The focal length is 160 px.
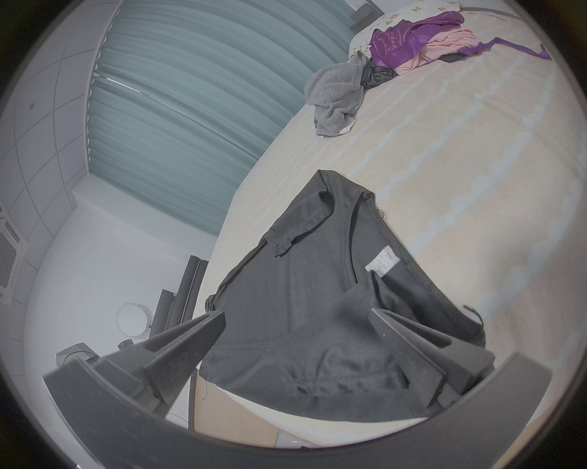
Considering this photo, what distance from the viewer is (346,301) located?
143 millimetres

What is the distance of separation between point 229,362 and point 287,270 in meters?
0.247

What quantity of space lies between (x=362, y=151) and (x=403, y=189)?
0.118 meters

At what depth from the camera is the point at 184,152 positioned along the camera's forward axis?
1.442 metres

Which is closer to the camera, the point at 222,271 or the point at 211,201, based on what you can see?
the point at 222,271

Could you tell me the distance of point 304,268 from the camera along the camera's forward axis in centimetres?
22.5

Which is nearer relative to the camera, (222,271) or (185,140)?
(222,271)

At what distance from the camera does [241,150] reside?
149.7cm

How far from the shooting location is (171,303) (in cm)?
168.5

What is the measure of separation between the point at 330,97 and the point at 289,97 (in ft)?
4.066

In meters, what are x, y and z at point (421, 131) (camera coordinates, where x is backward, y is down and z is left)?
(-0.148, -0.135, -0.168)

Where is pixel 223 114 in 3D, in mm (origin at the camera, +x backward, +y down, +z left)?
(-1190, -1133, 660)

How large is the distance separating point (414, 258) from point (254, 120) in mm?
1655

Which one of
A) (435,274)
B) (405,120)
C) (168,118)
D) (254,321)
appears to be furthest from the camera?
(168,118)

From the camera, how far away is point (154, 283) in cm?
166.3

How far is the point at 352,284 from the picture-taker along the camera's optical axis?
151 millimetres

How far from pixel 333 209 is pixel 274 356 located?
22.7cm

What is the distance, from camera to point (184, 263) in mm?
2082

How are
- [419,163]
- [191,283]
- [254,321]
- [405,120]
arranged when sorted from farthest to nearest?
[191,283] → [254,321] → [405,120] → [419,163]

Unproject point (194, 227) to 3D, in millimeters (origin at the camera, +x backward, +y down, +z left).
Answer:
(-2394, -110, 1658)

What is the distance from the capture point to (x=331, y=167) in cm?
28.3

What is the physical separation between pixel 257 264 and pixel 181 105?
1.779 metres

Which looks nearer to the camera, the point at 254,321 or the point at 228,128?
the point at 254,321
